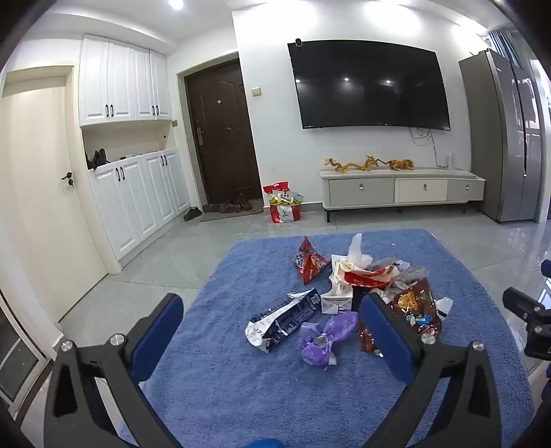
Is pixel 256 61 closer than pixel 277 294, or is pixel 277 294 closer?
pixel 277 294

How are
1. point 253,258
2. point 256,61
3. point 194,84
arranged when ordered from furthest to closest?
point 194,84
point 256,61
point 253,258

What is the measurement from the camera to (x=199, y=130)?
2.541 meters

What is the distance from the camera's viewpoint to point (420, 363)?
52mm

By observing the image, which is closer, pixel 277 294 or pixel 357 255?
pixel 357 255

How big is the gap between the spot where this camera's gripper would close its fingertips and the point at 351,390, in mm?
195

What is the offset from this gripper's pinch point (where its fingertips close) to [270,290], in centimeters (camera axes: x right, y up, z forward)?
(-0.4, -8.0, 27.3)

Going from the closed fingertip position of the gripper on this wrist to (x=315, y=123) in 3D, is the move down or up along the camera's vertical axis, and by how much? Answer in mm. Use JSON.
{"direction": "up", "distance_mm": 990}

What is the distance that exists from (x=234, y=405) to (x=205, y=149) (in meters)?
2.926

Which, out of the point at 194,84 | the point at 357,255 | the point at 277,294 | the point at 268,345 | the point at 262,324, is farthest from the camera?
the point at 194,84

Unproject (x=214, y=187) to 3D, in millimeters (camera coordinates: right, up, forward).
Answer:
(-813, 623, 2849)

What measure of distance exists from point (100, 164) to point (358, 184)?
2272 mm

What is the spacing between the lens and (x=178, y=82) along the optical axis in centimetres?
209.5

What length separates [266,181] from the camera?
2.065 meters

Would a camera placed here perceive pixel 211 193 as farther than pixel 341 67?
Yes

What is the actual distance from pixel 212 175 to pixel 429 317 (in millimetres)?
2922

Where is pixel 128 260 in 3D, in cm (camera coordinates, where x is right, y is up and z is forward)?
(-137.1, -27.2, 166.3)

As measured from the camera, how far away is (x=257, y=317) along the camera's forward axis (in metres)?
0.310

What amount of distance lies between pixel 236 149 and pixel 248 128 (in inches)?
12.85

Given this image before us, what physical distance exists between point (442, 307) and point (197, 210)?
2.766 metres

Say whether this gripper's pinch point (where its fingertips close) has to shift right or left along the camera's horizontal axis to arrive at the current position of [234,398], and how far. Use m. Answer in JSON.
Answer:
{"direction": "left", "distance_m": 0.048}

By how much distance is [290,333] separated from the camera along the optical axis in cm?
29.7

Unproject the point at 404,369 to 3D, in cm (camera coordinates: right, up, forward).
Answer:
(5.0, -5.2, 5.6)

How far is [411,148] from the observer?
161.4 cm

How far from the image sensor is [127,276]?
4.798 ft

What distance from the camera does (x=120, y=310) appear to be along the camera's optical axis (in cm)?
107.1

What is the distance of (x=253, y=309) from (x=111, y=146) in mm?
2291
